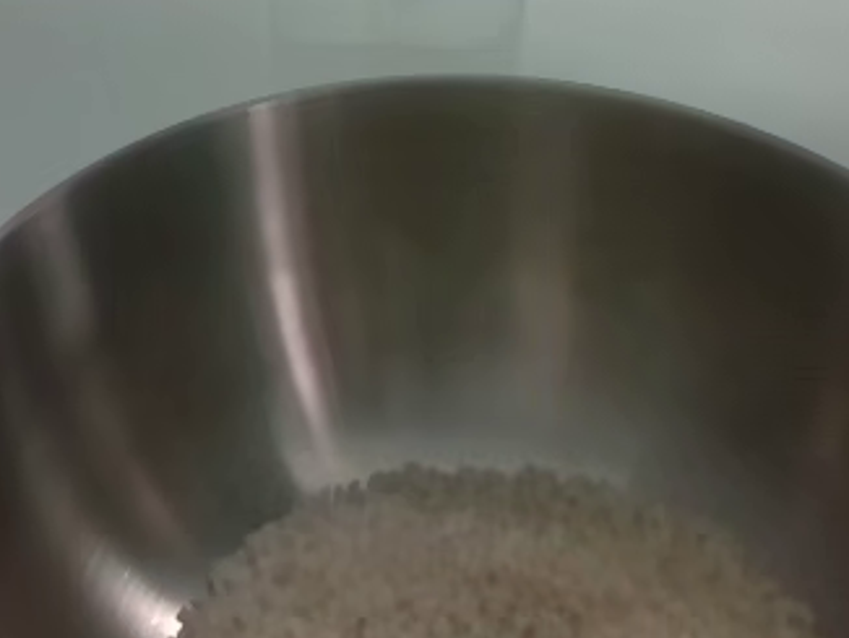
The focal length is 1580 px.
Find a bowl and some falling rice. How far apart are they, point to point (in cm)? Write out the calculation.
Bowl: pixel (324, 287), depth ~ 39.0 cm
Falling rice: pixel (420, 584), depth ~ 36.3 cm
Gap across the image ~ 6.7 cm
Depth gap = 39.0 - 36.3 = 2.7 cm
Distance = sqrt(gap across the image**2 + depth gap**2) = sqrt(6.7**2 + 2.7**2) = 7.2 cm
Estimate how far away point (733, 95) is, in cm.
51.3
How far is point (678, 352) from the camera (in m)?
0.374
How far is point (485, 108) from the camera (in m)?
0.387
